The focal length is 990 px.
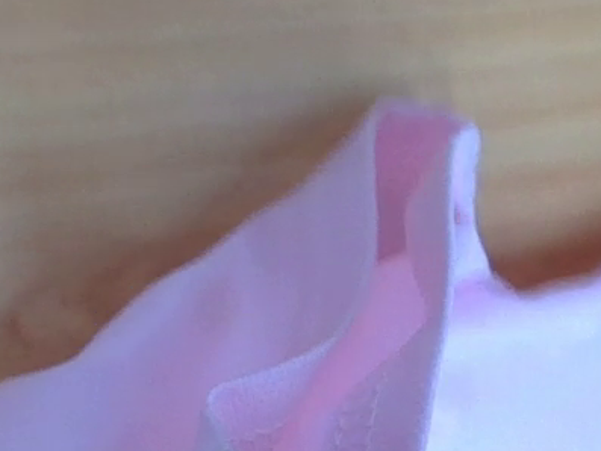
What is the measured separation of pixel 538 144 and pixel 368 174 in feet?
0.16

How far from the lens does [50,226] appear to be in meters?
0.22

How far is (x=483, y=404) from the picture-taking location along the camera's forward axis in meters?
0.26

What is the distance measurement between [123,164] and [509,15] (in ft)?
0.33

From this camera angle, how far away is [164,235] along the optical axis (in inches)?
9.05

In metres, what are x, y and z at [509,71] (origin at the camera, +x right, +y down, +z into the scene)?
(0.050, -0.037, 0.250)

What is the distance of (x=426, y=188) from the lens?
0.23m

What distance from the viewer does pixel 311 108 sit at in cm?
23.6

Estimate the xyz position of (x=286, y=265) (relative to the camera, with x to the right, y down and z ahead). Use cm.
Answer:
(-0.3, 1.0, 22.8)

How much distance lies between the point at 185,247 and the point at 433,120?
66 mm

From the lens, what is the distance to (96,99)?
221mm

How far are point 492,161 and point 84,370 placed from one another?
11.3cm

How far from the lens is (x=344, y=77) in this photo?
23.8cm

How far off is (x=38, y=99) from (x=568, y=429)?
164 mm

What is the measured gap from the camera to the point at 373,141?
0.776ft

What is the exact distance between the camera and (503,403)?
0.864ft

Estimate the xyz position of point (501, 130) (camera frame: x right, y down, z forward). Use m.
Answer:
(0.049, -0.023, 0.252)
